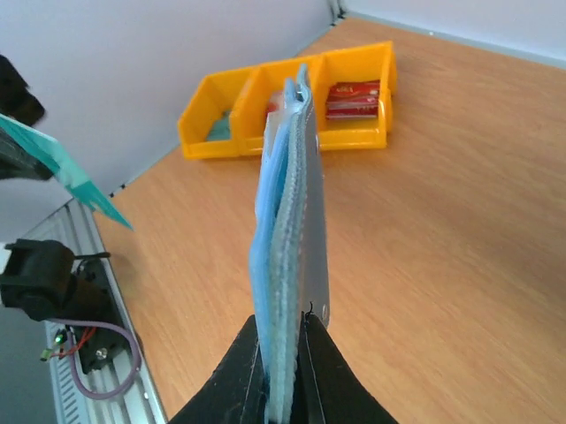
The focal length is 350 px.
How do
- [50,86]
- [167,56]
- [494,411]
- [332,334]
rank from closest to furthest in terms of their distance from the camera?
[494,411] → [332,334] → [50,86] → [167,56]

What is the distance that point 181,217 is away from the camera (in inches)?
23.20

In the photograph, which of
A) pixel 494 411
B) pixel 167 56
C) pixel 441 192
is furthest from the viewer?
pixel 167 56

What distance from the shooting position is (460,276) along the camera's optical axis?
1.235 ft

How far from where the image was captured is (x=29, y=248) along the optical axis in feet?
1.446

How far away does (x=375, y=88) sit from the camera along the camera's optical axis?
22.07 inches

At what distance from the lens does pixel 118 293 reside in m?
0.536

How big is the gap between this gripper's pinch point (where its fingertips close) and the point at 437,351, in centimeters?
31.2

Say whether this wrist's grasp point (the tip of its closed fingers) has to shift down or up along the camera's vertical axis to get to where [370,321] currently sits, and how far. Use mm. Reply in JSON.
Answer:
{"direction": "down", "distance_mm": 91}

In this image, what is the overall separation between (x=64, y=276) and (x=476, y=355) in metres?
0.489

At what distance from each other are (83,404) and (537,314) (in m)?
0.539

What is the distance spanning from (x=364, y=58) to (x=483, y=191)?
0.938ft

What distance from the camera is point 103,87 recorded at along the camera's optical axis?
659mm

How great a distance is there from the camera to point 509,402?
30.2 centimetres

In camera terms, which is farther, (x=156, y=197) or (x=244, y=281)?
(x=156, y=197)

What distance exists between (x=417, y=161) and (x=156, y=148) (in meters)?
0.566

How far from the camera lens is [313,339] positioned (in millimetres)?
75

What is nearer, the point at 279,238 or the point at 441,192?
the point at 279,238

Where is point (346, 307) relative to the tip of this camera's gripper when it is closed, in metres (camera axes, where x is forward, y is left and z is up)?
(0.307, -0.075, -0.080)

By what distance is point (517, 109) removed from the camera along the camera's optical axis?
47.5 cm

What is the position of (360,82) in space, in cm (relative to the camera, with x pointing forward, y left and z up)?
(58.8, -13.6, 21.5)

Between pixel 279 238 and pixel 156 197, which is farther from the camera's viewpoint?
pixel 156 197

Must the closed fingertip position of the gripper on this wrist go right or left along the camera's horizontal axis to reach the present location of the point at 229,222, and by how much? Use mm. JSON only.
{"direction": "left", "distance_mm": 80}

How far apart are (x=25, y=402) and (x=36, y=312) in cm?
14.5

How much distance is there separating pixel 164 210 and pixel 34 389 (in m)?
0.318

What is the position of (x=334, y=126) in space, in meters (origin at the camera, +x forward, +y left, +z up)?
(0.577, -0.090, 0.137)

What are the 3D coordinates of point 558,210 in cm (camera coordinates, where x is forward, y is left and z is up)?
(37.9, -30.6, -0.1)
